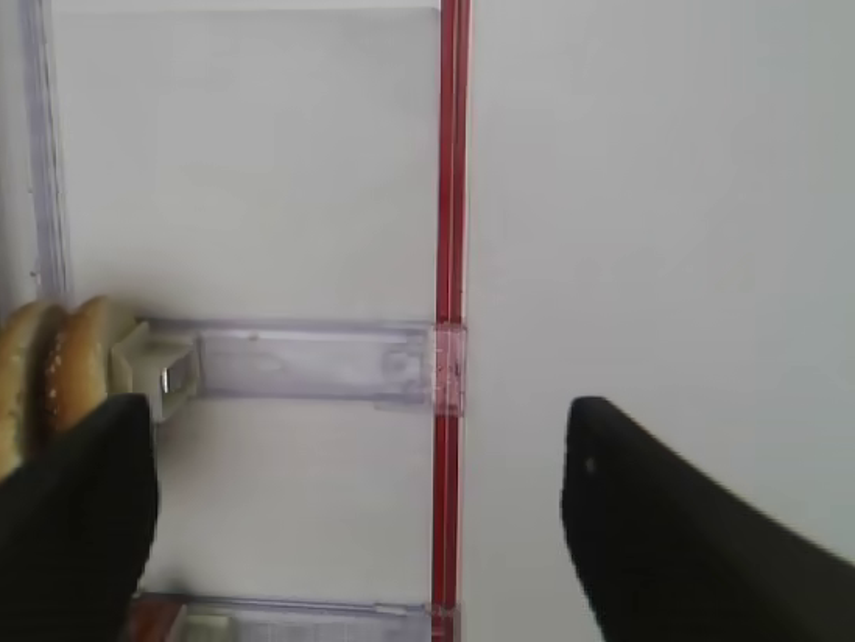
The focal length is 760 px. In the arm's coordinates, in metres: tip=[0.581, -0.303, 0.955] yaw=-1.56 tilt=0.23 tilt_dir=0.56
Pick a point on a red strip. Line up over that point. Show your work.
Red strip: at (455, 3)
Where the gripper would land: (414, 244)
Gap right in the image ≈ 0.013 m
Gap up in the image ≈ 0.092 m
Image right, in the arm's axes = (cos(yaw), sin(yaw)) = (cos(-1.56), sin(-1.56)) = (0.011, -1.000)
Image up, in the arm's axes = (-sin(yaw), cos(yaw)) = (1.000, 0.011)
Move = gap right × image right + gap up × image up = 0.013 × (0.011, -1.000) + 0.092 × (1.000, 0.011) = (0.092, -0.012) m
New position = tip + move = (0.581, -0.303) + (0.092, -0.012) = (0.673, -0.315) m
Distance to move = √(0.092² + (-0.012)²) = 0.093 m
Already lined up (within 0.02 m)? 0.093 ≥ 0.02, so no
